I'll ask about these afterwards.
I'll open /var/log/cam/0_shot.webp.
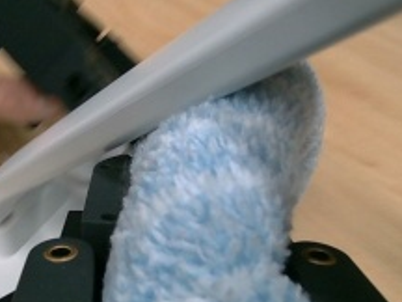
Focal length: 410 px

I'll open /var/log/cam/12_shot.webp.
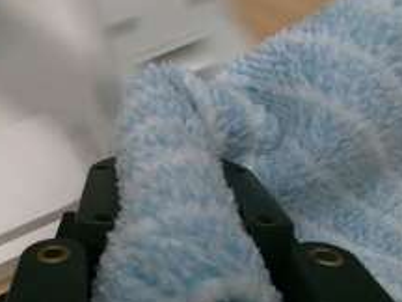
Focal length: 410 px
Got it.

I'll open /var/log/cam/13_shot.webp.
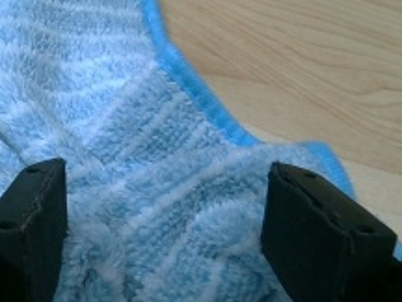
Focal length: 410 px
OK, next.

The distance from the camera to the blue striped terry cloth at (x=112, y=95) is 0.149 m.
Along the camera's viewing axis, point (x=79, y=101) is 0.145 m out.
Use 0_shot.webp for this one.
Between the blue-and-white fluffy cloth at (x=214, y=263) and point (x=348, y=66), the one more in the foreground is the blue-and-white fluffy cloth at (x=214, y=263).
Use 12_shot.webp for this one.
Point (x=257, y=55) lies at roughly 0.128 m from the camera.
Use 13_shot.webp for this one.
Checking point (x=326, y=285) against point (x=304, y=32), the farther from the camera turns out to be point (x=304, y=32).
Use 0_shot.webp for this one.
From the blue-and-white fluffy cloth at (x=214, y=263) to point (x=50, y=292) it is 0.027 m.
